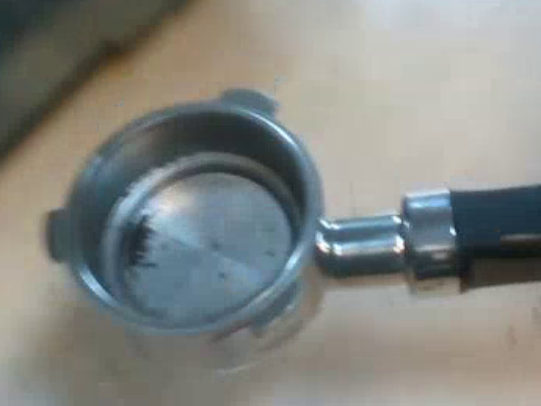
### Could you estimate how far point [276, 232] is from the camera, in inches? Answer in a sentence.
The camera's distance to point [276, 232] comes out to 10.3 in.

### Which one is closer to the lens, point [217, 14] or the metal holder at pixel [193, 239], in this image? Answer in a sentence.
Looking at point [217, 14] and the metal holder at pixel [193, 239], the camera sits closer to the metal holder at pixel [193, 239].

### how far between point [217, 14] and the metal holder at pixel [193, 239]
(Unit: inches) Answer in a sentence.
Between point [217, 14] and the metal holder at pixel [193, 239], the distance is 6.3 in.

### So which is further, point [171, 138] or point [173, 55]? Answer in a sentence.
From the camera's viewpoint, the farther of point [171, 138] and point [173, 55] is point [173, 55].

### Of point [515, 348] and point [108, 218], which has the smaller depth? Answer in a sentence.
Between point [515, 348] and point [108, 218], the one more in the foreground is point [108, 218].

